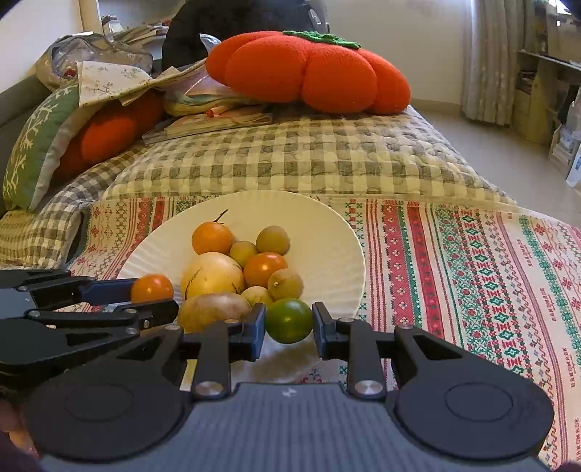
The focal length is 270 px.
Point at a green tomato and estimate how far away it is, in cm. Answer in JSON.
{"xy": [289, 317], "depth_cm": 13.0}
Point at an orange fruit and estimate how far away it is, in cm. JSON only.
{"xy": [261, 266], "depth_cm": 21.2}
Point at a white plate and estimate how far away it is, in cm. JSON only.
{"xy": [325, 253], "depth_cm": 21.5}
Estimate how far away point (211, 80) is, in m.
0.48
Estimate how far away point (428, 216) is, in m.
0.27
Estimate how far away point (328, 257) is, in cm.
21.1
